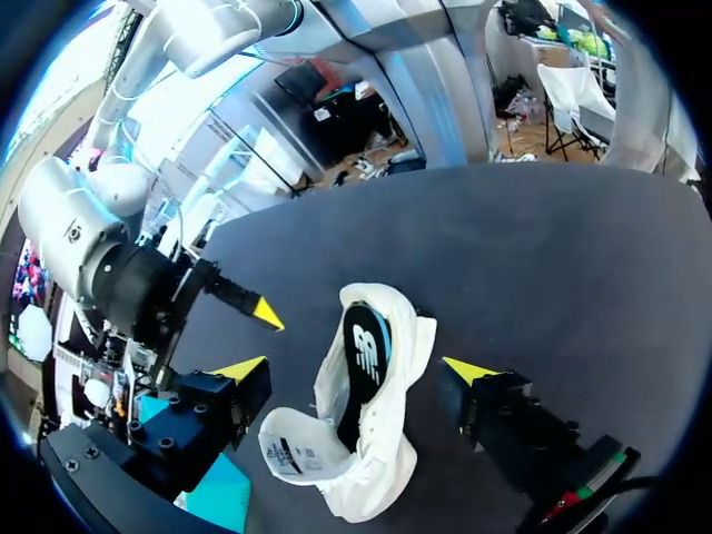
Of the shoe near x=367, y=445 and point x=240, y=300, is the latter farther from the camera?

yes

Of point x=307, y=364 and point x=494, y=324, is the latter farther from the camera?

no

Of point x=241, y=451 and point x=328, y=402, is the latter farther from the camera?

no

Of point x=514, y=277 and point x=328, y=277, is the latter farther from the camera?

yes

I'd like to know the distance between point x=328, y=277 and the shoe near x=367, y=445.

around 28.5 cm

